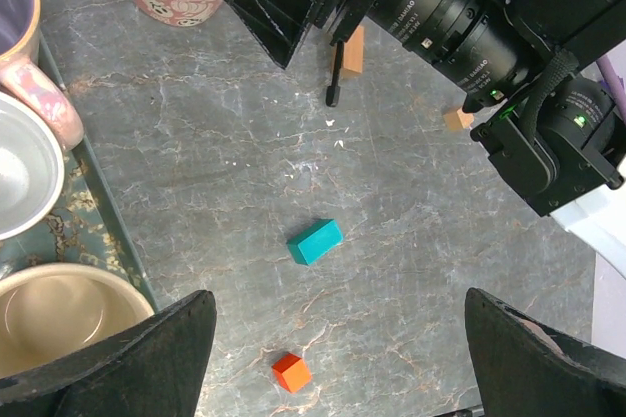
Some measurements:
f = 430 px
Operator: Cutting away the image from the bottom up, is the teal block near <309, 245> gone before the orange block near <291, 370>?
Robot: no
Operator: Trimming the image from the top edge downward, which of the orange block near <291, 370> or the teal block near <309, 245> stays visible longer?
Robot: the orange block
